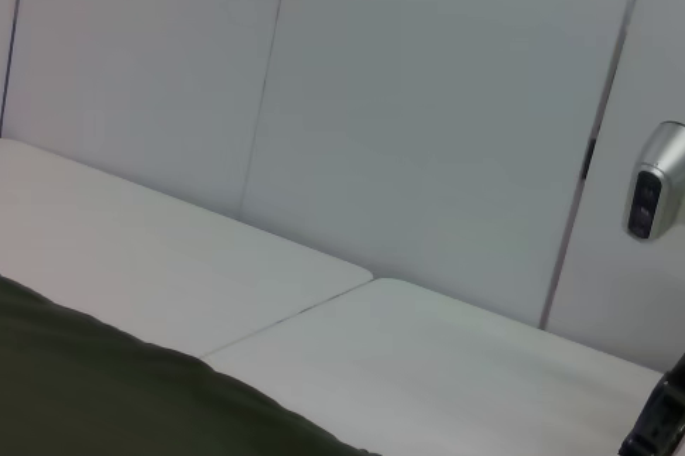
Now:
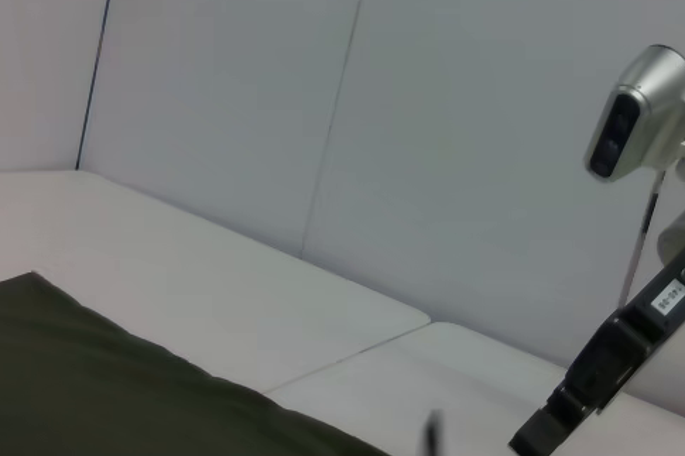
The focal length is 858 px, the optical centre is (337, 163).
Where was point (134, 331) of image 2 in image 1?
[61, 300]
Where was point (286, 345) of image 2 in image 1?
[223, 308]
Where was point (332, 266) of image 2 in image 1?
[271, 226]
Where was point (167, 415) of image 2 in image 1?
[96, 386]
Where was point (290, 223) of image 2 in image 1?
[226, 184]
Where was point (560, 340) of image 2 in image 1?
[503, 291]
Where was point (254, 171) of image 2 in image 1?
[187, 132]
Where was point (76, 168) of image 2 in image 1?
out of view
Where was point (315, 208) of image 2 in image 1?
[252, 167]
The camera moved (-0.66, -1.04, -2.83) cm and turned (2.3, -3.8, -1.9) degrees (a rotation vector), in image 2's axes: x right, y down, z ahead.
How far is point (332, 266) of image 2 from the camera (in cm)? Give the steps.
Match in image 1: (271, 226)
Lens distortion: small
With the camera's turn undone = (271, 226) rotated by (-2.3, 3.8, 1.9) degrees = (325, 259)
Disparity in x = 325 − 332 = -7 px, too small to triangulate
Depth by eye ≈ 99.1 cm
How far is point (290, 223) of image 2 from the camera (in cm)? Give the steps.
Match in image 1: (226, 184)
Lens distortion: small
With the camera's turn undone = (226, 184) rotated by (-2.3, 3.8, 1.9) degrees = (282, 216)
Disparity in x = 282 − 290 = -8 px, too small to triangulate
Depth by eye ≈ 101.5 cm
